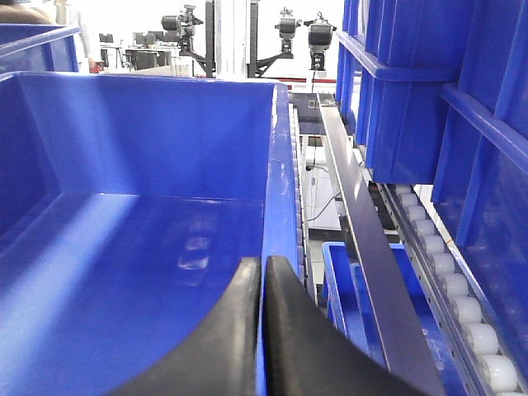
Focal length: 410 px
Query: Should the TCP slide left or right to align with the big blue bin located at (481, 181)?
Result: Right.
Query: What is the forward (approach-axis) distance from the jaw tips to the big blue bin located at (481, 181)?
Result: 31.5 centimeters.
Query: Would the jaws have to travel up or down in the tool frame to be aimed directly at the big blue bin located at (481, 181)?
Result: Down.
